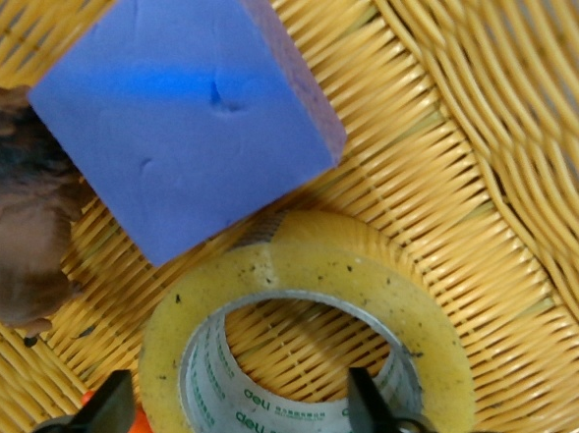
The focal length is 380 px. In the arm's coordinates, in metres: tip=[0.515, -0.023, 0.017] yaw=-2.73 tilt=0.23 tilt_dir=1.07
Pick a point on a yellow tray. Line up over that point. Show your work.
Yellow tray: at (500, 118)
Going straight down, the gripper lands at: (246, 363)
Gap right in the picture: about 0.089 m
Gap up in the picture: about 0.104 m
Picture right, in the arm's axes = (cos(yaw), sin(yaw)) = (cos(-2.73), sin(-2.73)) = (-0.916, -0.400)
Picture up, in the arm's axes = (-sin(yaw), cos(yaw)) = (0.400, -0.916)
Move = gap right * picture right + gap up * picture up = 0.089 * (-0.916, -0.400) + 0.104 * (0.400, -0.916) = (-0.040, -0.131) m
Goal = tip + move = (0.515, -0.023) + (-0.040, -0.131) = (0.475, -0.154) m
Distance to move = sqrt((-0.040)^2 + (-0.131)^2) = 0.137 m
Lined up before moving (within 0.02 m)? 0.137 >= 0.02, so no
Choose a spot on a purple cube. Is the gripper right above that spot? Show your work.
Purple cube: at (186, 118)
Going straight down, the gripper lands at: (246, 363)
Gap right in the picture: about 0.001 m
Gap up in the picture: about 0.103 m
Picture right, in the arm's axes = (cos(yaw), sin(yaw)) = (cos(-2.73), sin(-2.73)) = (-0.916, -0.400)
Picture up, in the arm's axes = (-sin(yaw), cos(yaw)) = (0.400, -0.916)
Move = gap right * picture right + gap up * picture up = 0.001 * (-0.916, -0.400) + 0.103 * (0.400, -0.916) = (0.040, -0.095) m
Goal = tip + move = (0.515, -0.023) + (0.040, -0.095) = (0.555, -0.118) m
Distance to move = sqrt(0.040^2 + (-0.095)^2) = 0.103 m
Lined up (within 0.02 m)? 0.103 >= 0.02, so no
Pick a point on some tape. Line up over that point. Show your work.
Tape: at (289, 280)
Going straight down, the gripper lands at: (246, 363)
Gap right in the picture: about 0.025 m
Gap up in the picture: about 0.059 m
Picture right, in the arm's axes = (cos(yaw), sin(yaw)) = (cos(-2.73), sin(-2.73)) = (-0.916, -0.400)
Picture up, in the arm's axes = (-sin(yaw), cos(yaw)) = (0.400, -0.916)
Move = gap right * picture right + gap up * picture up = 0.025 * (-0.916, -0.400) + 0.059 * (0.400, -0.916) = (0.001, -0.064) m
Goal = tip + move = (0.515, -0.023) + (0.001, -0.064) = (0.516, -0.087) m
Distance to move = sqrt(0.001^2 + (-0.064)^2) = 0.064 m
Lined up before moving (within 0.02 m)? 0.064 >= 0.02, so no
